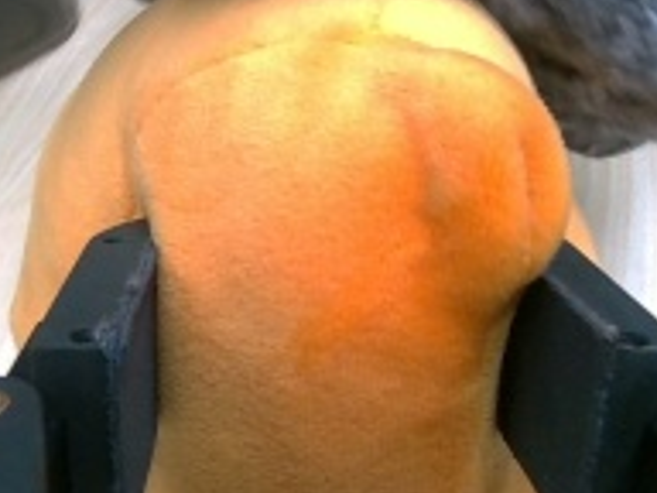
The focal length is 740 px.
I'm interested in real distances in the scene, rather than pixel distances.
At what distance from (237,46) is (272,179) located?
18mm

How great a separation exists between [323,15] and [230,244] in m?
0.04

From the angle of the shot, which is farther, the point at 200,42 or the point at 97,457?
the point at 200,42

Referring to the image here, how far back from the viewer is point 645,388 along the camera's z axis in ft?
0.23

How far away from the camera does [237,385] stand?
8.3cm

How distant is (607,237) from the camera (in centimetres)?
23.0

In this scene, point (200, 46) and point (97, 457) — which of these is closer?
point (97, 457)

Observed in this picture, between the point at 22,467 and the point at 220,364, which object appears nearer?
the point at 22,467

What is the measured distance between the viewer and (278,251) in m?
0.08

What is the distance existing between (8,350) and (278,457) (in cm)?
16.1

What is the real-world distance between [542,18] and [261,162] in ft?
0.23

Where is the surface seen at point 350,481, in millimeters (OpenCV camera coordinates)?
(2, 26, 84)

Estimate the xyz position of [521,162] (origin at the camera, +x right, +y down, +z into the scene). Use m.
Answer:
(0.021, -0.009, 0.084)

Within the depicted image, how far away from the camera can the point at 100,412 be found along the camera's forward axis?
6.6 centimetres

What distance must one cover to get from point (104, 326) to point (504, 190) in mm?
44

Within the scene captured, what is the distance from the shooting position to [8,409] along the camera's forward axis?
6.2 centimetres

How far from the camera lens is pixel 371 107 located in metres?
0.08

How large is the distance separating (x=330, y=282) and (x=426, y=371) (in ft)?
0.05

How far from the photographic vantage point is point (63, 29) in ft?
1.03

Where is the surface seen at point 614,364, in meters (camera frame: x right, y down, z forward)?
(0.025, 0.011, 0.070)

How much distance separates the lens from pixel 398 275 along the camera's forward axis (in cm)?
8.0
